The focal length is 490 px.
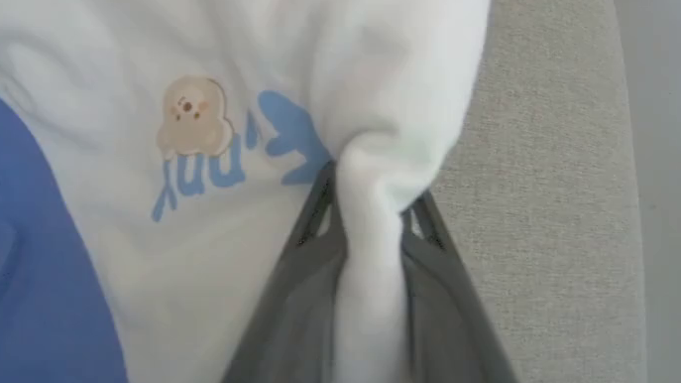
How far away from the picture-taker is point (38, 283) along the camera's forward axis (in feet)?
0.474

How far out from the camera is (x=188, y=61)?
0.117m

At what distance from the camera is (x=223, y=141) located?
0.381 ft

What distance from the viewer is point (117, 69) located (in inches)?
4.90

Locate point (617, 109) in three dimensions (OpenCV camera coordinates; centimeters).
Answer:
(16.8, -4.9, 28.9)

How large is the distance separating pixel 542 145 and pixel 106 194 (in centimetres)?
21.5

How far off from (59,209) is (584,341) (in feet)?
0.807

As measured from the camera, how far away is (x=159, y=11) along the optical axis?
115 millimetres

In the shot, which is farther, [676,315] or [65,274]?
[676,315]

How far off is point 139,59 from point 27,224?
0.062 m

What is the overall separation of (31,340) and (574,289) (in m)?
0.238

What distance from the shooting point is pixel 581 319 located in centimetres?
25.8

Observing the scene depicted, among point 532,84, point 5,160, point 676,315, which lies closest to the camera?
point 5,160

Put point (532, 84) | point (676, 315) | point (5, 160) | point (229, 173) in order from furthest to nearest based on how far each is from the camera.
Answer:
point (676, 315) > point (532, 84) > point (5, 160) > point (229, 173)

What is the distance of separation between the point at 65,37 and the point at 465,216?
0.180m

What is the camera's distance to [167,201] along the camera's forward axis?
12.4cm

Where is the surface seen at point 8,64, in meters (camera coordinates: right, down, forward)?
(-0.089, -0.034, 0.129)

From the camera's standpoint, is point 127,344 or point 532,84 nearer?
point 127,344

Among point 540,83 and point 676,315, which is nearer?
point 540,83

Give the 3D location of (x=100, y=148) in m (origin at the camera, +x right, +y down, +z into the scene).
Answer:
(-0.064, -0.011, 0.131)

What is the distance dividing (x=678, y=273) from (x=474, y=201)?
26.11 inches

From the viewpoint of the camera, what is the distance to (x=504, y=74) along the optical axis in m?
0.255

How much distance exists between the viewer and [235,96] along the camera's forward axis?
0.114 m
